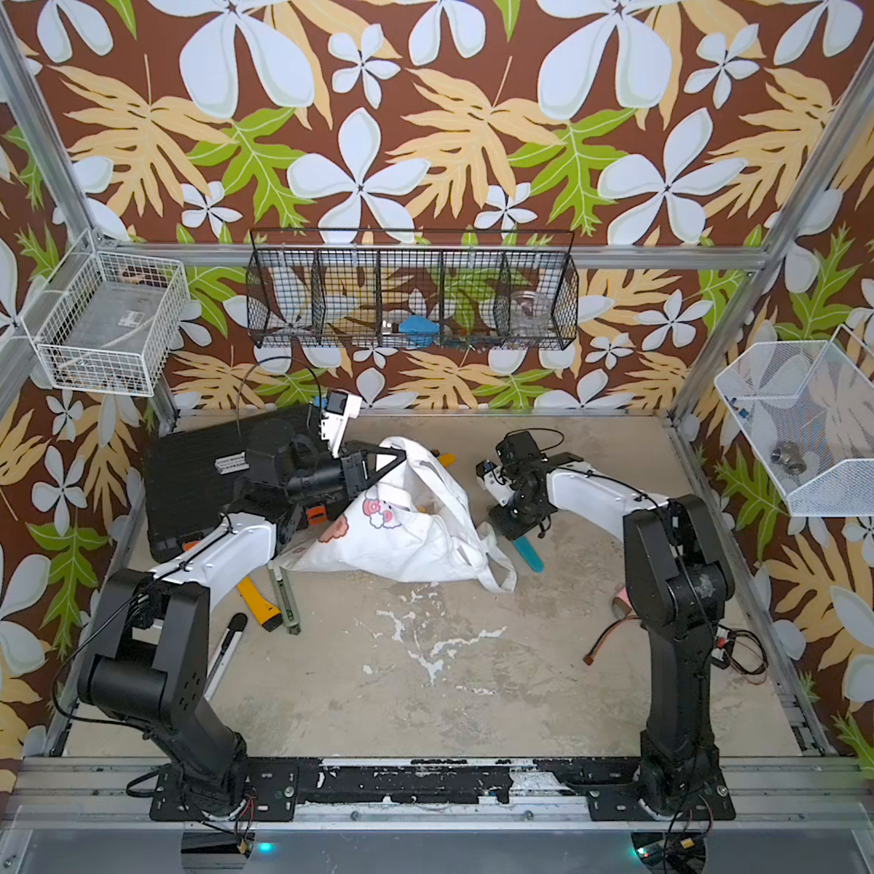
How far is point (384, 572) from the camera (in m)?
0.848
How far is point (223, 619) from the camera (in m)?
0.925
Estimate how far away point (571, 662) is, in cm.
87.9
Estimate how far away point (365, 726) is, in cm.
82.1
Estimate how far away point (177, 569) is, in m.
0.517
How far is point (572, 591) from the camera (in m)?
0.958
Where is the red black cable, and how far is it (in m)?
(608, 630), 0.910 m
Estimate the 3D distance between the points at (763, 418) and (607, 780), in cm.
68.8
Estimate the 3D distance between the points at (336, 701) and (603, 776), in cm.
40.8
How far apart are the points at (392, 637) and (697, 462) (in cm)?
80.9
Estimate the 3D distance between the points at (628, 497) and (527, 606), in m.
0.378
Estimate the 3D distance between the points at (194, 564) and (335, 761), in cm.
43.9
